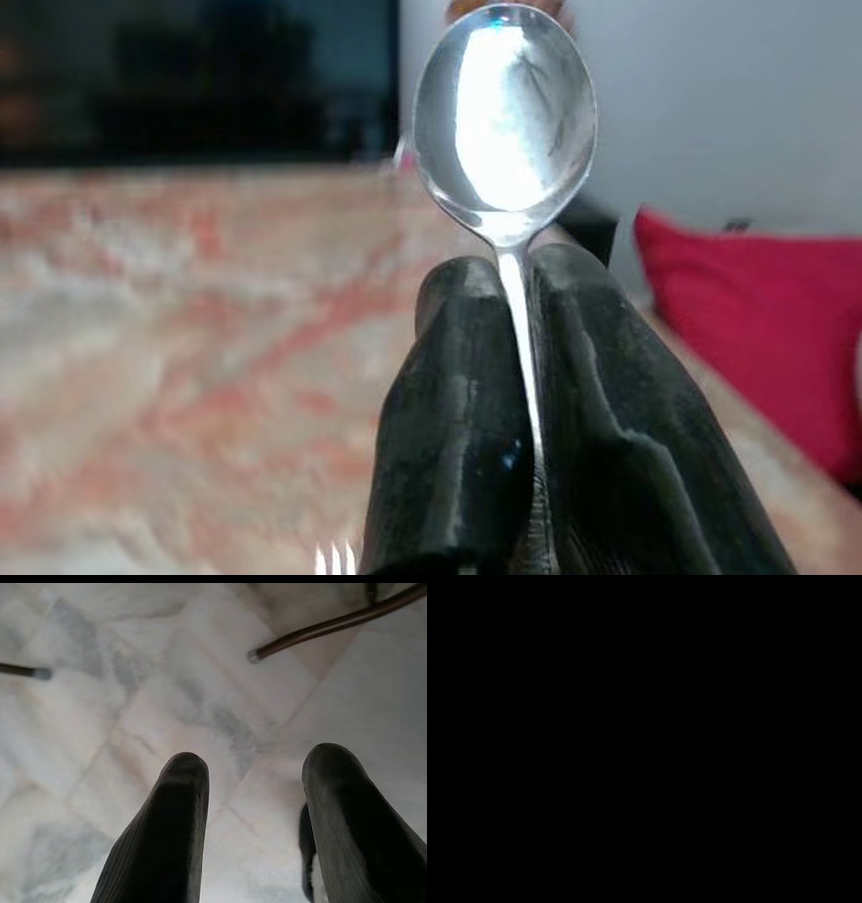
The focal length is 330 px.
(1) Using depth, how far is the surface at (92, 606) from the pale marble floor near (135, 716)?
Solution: 28.3 centimetres
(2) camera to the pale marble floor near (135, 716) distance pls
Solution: 71.6 centimetres
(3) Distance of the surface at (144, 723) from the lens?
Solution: 71.2 centimetres
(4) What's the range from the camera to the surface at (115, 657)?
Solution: 73.3 centimetres
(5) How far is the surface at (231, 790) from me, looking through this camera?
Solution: 67.6 centimetres
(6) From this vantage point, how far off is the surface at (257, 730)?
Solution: 67.1 centimetres
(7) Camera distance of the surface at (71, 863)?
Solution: 73.2 centimetres
